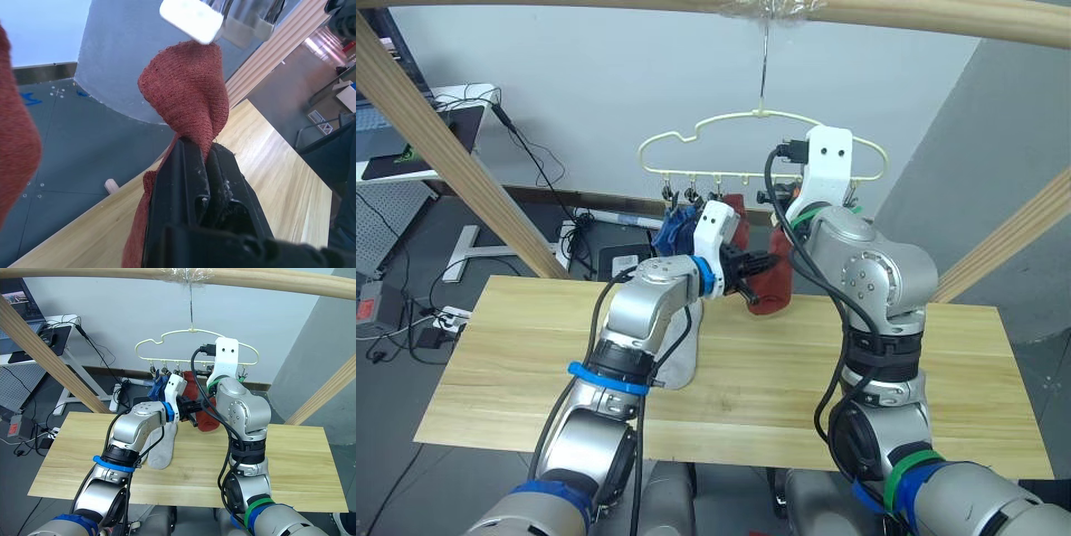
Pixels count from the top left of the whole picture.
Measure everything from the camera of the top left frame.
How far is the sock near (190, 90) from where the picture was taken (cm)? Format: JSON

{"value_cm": 8.4}

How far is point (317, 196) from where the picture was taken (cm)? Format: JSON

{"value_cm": 43.5}

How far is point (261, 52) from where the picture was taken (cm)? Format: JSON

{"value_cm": 33.9}

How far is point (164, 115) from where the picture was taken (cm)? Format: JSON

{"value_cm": 8.7}

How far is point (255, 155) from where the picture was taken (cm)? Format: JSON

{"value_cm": 39.4}

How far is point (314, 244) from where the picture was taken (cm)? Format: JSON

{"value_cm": 34.9}

